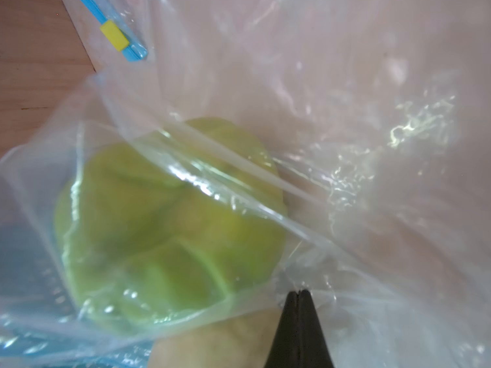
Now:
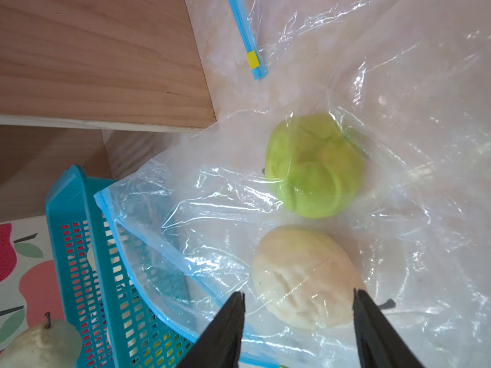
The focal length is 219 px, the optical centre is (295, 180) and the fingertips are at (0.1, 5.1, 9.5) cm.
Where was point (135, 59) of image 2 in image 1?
out of view
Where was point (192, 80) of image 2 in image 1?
[73, 80]
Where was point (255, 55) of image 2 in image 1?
[117, 30]
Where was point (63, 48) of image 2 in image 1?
out of view
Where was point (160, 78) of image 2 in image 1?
[7, 91]
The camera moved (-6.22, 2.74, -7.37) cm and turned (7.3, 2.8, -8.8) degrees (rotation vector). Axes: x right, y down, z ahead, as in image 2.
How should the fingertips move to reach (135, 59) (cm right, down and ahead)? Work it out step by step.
Match in image 1: out of view, so can't triangulate
Estimated depth ≈ 21.0 cm
Right of the camera ≈ -15.4 cm
Down from the camera ≈ -10.8 cm
Offset = (right, down, depth) − fingertips = (-15.4, -10.8, 21.0) − (0.1, 5.1, 9.5) = (-15.5, -15.9, 11.5) cm
Between the fingers? no
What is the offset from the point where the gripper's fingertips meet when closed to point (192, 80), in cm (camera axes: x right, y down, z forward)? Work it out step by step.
Match in image 1: (73, 80)
Lens distortion: small
Without the rotation = (73, 80) rotated by (-7.3, -2.8, 8.8) degrees = (80, 75)
Disparity in x = 80 − 192 = -112 px
Pixels from centre = 80 − 295 = -215 px
Depth = (focal length × move right − pixels from centre × move ahead) ÷ disparity = (219 × (-6.22) − (-215) × (-7.37)) ÷ (-112) = (-1362.18 − 1584.55) ÷ (-112) = -2946.73 ÷ (-112) = 26.3 cm
Right of the camera ≈ -12.3 cm
Down from the camera ≈ -11.2 cm
Offset = (right, down, depth) − fingertips = (-12.3, -11.2, 26.3) − (0.1, 5.1, 9.5) = (-12.4, -16.3, 16.8) cm
Between the fingers? no
